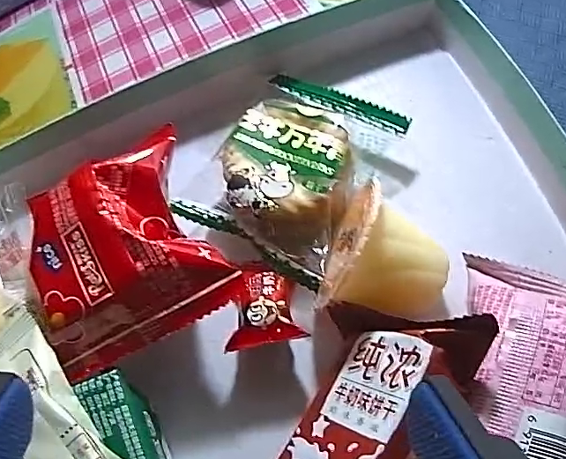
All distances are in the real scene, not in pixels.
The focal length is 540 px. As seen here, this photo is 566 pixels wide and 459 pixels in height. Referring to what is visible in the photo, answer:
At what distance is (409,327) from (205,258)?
0.219ft

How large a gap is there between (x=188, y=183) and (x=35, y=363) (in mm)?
99

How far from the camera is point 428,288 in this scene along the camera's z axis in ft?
0.56

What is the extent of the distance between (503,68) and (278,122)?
9.6cm

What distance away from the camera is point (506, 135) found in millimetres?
215

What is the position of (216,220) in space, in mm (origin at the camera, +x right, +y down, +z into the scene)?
(-25, -3, 201)

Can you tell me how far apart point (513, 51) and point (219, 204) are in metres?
0.16

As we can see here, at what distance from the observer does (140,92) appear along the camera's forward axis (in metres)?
0.21

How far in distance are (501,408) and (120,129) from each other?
18.3cm

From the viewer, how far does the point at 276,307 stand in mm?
182

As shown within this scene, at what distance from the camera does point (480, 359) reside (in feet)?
0.49

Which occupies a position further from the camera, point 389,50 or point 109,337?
point 389,50

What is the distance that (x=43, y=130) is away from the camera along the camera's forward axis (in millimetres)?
209

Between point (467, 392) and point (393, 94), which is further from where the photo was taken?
point (393, 94)

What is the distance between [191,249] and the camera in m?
0.17

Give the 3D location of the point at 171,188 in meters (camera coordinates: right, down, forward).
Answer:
(-0.046, -0.017, 0.222)

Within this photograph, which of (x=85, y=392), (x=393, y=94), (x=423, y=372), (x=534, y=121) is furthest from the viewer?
(x=393, y=94)

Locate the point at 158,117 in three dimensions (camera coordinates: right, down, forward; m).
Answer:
(-0.053, -0.049, 0.226)

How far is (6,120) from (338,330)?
0.655 feet

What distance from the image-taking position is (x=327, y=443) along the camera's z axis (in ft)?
0.50

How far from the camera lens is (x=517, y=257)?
19.6 cm

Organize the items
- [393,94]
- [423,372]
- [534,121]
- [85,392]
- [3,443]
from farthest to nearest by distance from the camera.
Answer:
[393,94], [534,121], [85,392], [423,372], [3,443]

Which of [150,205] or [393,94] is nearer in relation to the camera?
[150,205]
